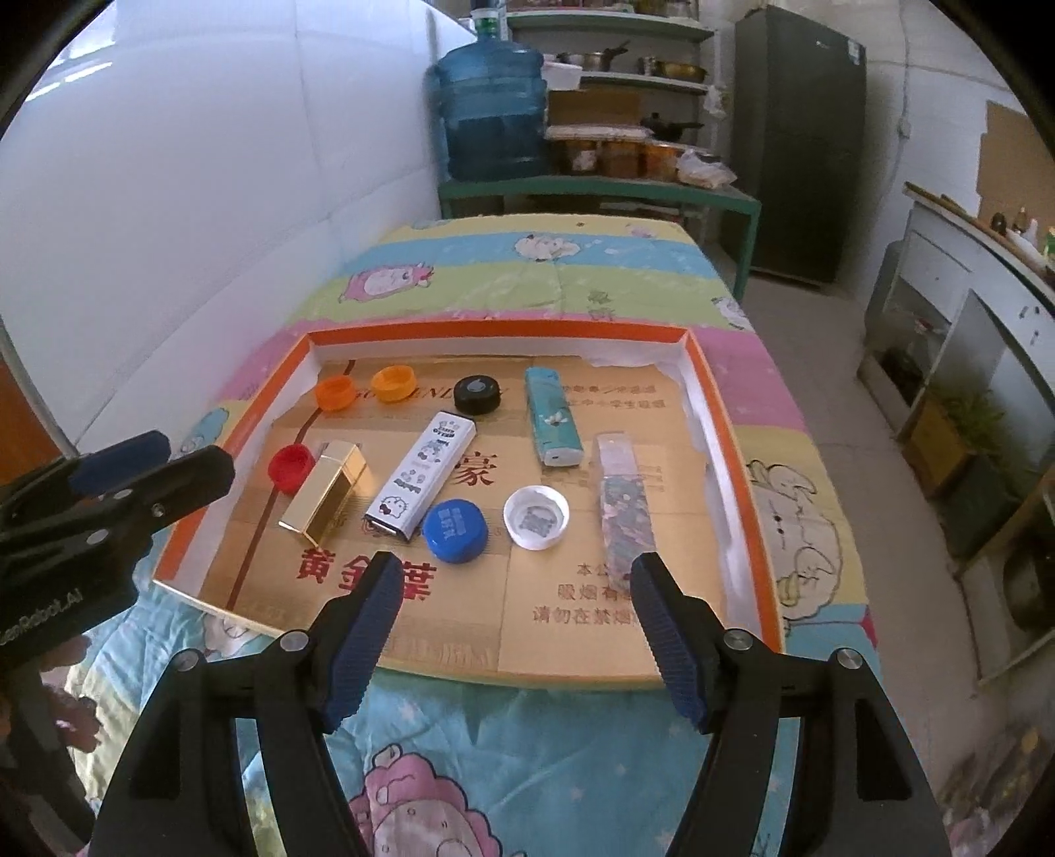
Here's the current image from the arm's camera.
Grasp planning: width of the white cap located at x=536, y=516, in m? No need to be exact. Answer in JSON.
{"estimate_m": 0.03}
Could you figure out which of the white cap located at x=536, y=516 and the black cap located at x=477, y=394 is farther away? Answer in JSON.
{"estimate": "black cap"}
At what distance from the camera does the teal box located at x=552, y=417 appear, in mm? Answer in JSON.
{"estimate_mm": 229}
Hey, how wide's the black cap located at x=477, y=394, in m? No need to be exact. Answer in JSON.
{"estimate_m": 0.03}
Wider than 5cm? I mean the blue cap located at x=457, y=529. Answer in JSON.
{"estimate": false}
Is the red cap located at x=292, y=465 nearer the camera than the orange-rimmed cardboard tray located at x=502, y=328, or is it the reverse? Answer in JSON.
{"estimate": "red cap"}
